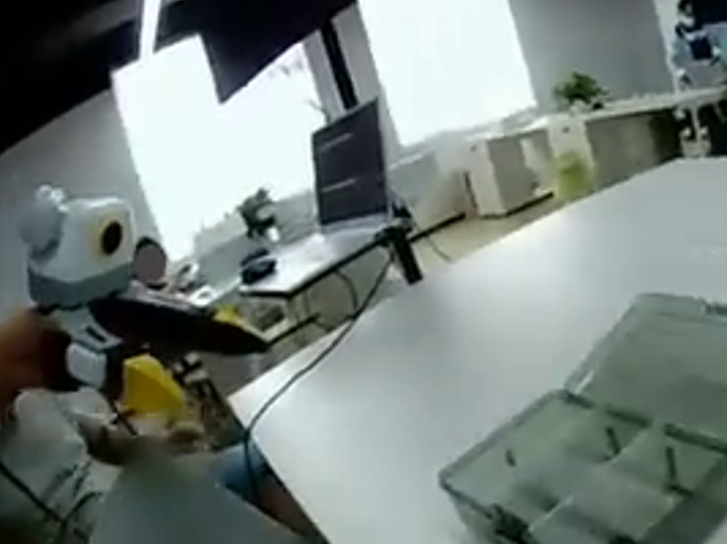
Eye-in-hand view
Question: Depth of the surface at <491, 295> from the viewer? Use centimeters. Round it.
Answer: Its depth is about 83 centimeters.

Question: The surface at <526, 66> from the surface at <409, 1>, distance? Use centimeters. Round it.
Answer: Approximately 140 centimeters.

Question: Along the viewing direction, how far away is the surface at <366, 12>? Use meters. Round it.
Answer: Approximately 5.13 meters.

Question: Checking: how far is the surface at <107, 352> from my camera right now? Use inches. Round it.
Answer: Approximately 13 inches.

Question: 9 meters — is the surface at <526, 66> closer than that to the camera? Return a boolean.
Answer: true

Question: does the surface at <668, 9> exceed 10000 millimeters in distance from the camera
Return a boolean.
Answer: false

